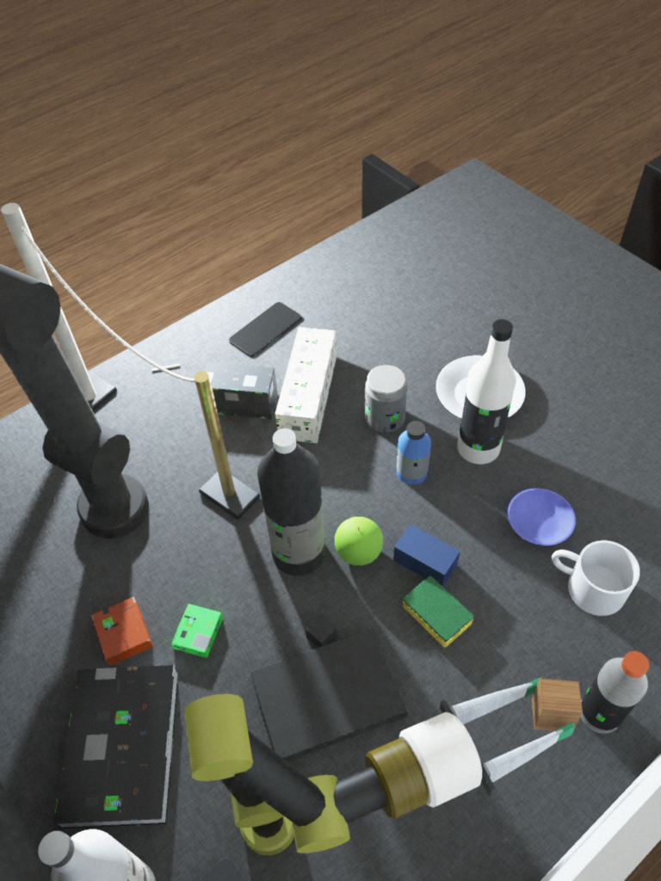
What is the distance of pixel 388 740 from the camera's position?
1120mm

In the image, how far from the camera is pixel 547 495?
4.374ft

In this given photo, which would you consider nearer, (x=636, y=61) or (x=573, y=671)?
(x=573, y=671)

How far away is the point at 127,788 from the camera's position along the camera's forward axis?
1063 millimetres

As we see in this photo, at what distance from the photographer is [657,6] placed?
3.64 metres

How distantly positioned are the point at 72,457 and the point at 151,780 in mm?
468

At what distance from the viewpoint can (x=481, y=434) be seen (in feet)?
4.37

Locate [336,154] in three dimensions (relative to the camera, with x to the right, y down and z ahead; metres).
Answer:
(0.025, -1.087, 3.023)

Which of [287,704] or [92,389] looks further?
[92,389]

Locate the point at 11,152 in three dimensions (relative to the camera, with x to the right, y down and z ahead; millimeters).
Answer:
(-1240, -1120, 3096)

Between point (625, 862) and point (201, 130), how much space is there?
312.3cm

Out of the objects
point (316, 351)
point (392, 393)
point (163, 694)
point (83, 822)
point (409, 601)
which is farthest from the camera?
point (316, 351)

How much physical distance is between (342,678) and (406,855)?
0.24 m

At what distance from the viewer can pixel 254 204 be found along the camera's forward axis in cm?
285.5

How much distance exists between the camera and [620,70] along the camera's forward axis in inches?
130.82

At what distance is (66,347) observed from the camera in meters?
1.38

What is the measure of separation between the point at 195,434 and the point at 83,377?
22.8cm
